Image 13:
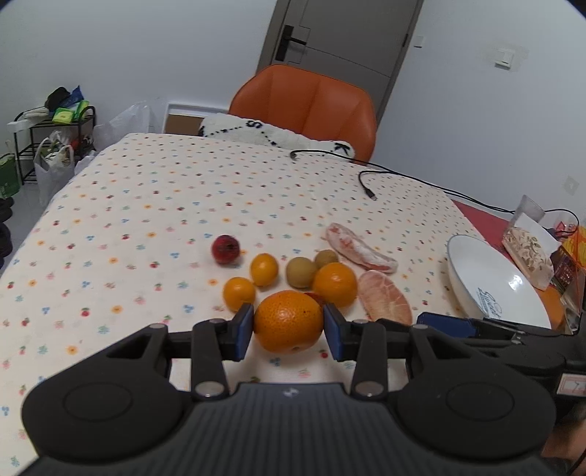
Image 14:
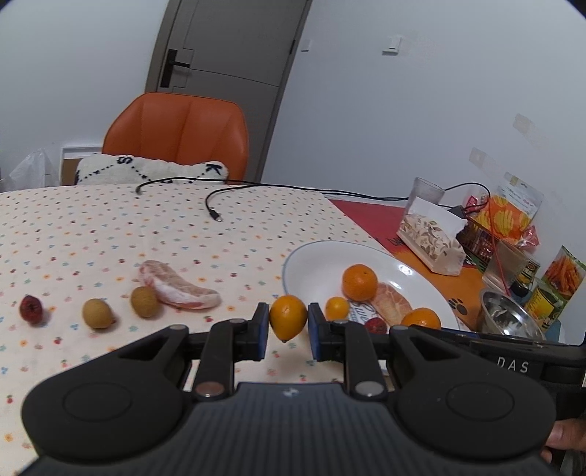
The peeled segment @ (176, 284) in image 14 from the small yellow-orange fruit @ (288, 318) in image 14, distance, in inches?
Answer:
My estimate is 5.4 inches.
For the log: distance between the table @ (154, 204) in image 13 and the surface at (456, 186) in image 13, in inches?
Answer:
They're about 48.4 inches apart.
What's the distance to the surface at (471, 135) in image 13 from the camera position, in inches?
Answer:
The surface at (471, 135) in image 13 sits about 37.6 inches away.
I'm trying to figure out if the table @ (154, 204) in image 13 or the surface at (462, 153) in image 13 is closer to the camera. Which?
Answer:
I'd say the table @ (154, 204) in image 13.
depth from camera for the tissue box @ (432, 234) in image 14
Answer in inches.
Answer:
The depth is 17.9 inches.
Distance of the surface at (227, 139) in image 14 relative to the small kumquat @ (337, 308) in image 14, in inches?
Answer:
Straight line: 26.8 inches.
